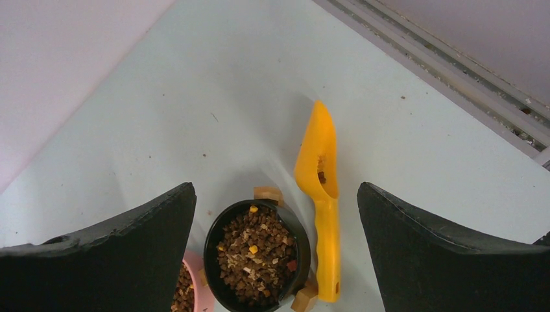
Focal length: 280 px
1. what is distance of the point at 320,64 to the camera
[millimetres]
408 millimetres
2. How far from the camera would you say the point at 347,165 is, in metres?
0.353 metres
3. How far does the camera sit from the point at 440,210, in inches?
11.8 inches
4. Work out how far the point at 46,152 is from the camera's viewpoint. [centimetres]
65.1 centimetres
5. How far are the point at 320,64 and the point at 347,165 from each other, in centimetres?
15.8 centimetres
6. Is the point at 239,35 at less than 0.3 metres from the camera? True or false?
false
